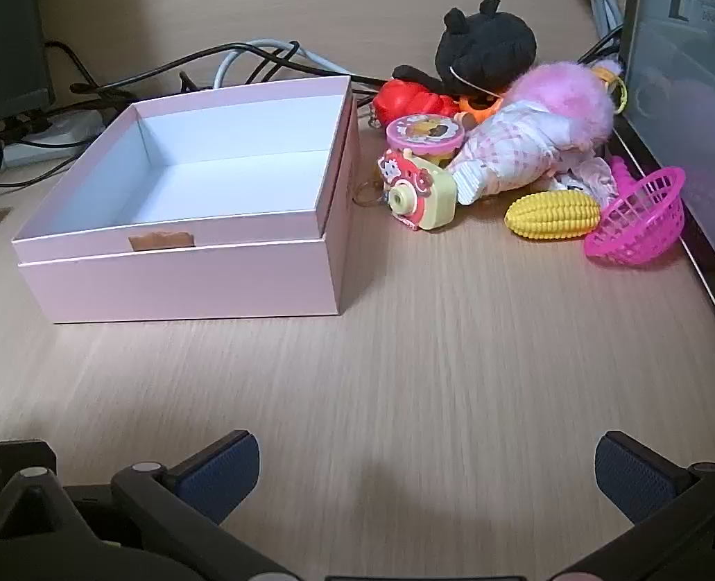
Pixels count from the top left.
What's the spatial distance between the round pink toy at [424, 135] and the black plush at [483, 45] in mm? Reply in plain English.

Best guess: 107 mm.

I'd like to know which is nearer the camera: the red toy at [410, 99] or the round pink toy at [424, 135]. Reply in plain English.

That would be the round pink toy.

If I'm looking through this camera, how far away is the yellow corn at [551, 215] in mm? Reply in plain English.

About 305 mm.

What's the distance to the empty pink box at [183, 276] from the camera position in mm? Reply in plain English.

Close to 270 mm.

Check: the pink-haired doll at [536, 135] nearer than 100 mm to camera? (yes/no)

No

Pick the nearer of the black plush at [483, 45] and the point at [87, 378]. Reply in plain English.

It's the point at [87, 378].

